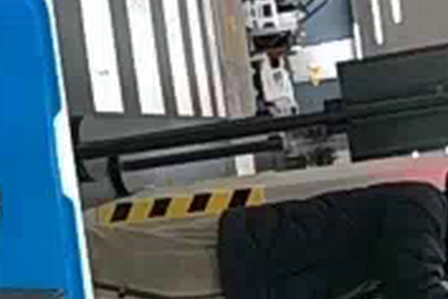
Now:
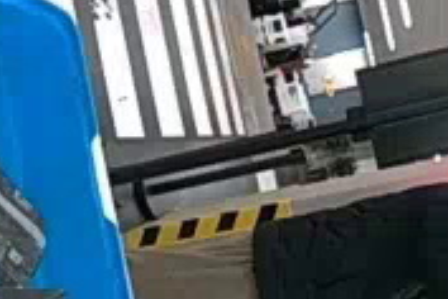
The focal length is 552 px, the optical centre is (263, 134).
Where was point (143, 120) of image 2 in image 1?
[122, 95]
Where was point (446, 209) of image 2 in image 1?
[408, 208]
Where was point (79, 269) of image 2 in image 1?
[33, 243]
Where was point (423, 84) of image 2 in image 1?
[402, 82]
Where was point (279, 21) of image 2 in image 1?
[269, 6]
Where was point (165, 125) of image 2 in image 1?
[146, 102]
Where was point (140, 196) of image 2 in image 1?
[115, 171]
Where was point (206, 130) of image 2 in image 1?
[187, 110]
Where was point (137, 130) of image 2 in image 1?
[116, 105]
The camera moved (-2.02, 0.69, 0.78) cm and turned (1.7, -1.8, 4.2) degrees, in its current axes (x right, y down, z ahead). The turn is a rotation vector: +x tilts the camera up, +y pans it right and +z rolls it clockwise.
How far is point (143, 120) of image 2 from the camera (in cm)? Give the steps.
Same point in image 1: (122, 95)
Lens distortion: small
Without the rotation = (122, 95) rotated by (-1.7, 1.8, -4.2) degrees = (139, 121)
Parallax in x = 139 − 143 = -4 px, too small to triangulate
Depth ≈ 315.8 cm
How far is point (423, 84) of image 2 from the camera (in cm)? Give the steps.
Same point in image 1: (402, 82)
Lens distortion: small
Without the rotation = (402, 82) rotated by (-1.7, 1.8, -4.2) degrees = (417, 87)
Parallax in x = 417 − 423 = -6 px, too small to triangulate
Depth ≈ 175.3 cm
